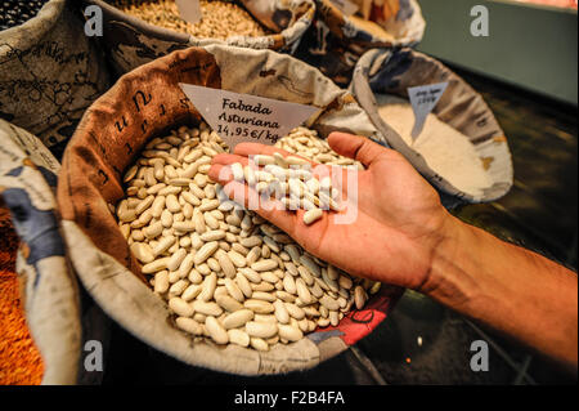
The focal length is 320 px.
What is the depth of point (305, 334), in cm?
30.2
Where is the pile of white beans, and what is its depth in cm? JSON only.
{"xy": [228, 248], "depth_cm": 32.4}
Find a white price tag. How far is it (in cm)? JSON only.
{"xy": [246, 115], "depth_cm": 32.9}
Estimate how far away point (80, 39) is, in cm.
35.9
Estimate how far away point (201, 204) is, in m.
0.339
